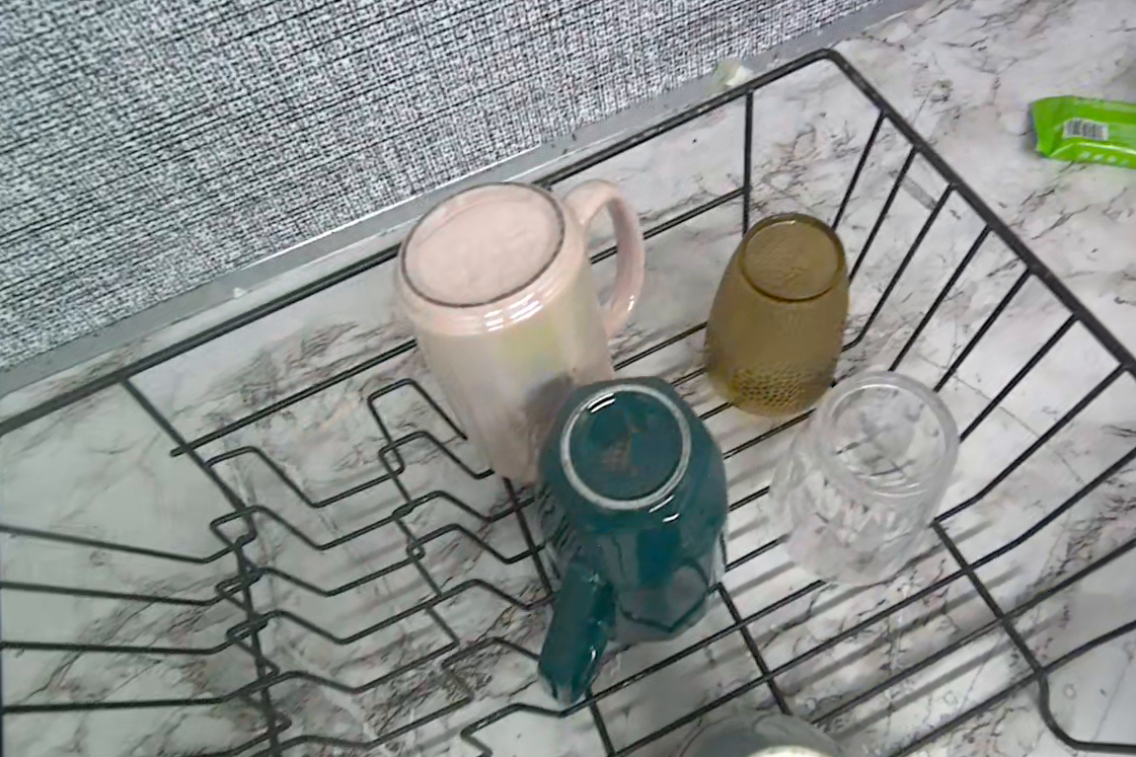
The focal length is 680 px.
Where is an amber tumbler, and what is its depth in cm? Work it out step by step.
Location: (778, 312)
Edges: (714, 301), (843, 327)
Size in the image = sqrt((843 - 714)**2 + (327 - 301)**2) = 132 px
Physical size ~ 6.1 cm
Depth = focal length * physical size / size in the image = 680 * 6.1 / 132 = 31.4 cm
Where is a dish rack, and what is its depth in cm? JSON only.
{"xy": [272, 579], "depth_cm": 37.7}
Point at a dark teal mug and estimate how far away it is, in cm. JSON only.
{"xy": [630, 460], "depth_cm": 23.4}
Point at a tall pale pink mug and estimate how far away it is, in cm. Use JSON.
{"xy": [515, 325], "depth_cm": 26.9}
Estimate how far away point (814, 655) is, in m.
0.322
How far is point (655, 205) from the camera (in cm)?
45.6
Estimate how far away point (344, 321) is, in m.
0.447
